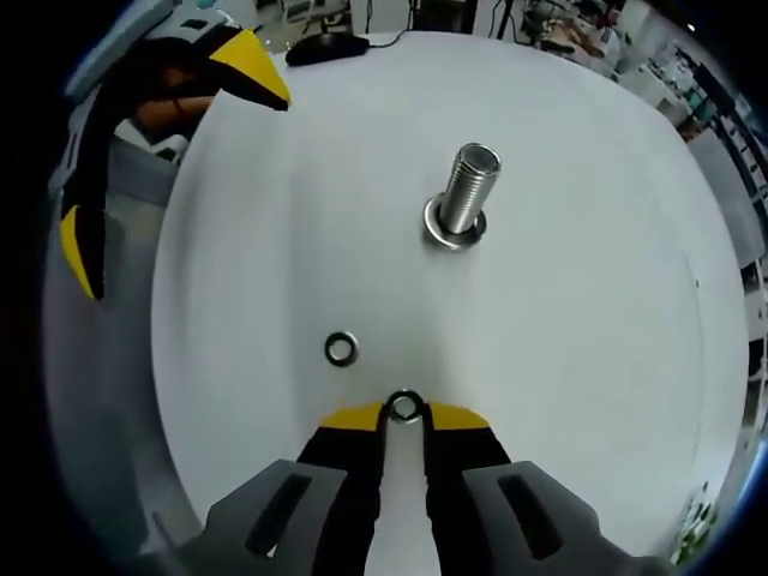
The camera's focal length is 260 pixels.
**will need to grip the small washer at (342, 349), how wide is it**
1.9 centimetres

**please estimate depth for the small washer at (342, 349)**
13.4 centimetres

